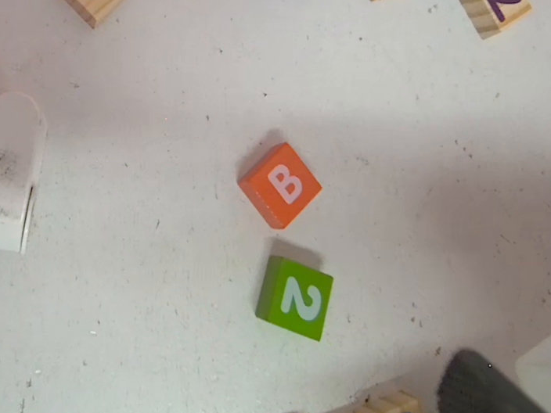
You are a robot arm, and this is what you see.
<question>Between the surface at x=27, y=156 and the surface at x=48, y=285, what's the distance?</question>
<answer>66mm</answer>
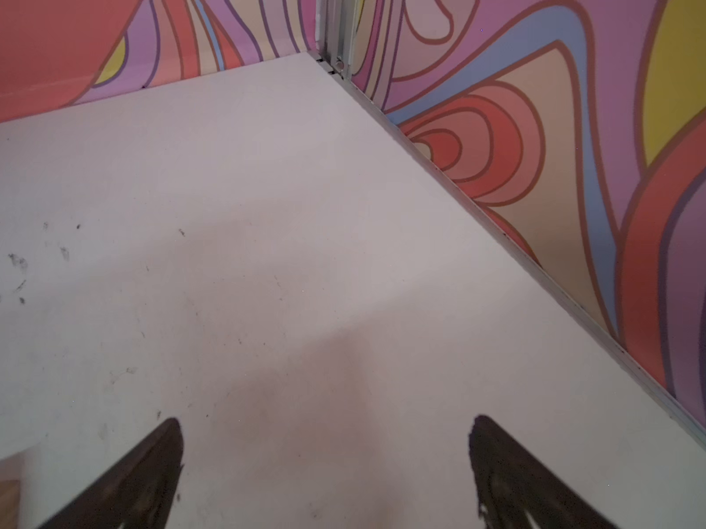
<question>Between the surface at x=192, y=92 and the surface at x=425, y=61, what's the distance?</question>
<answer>245mm</answer>
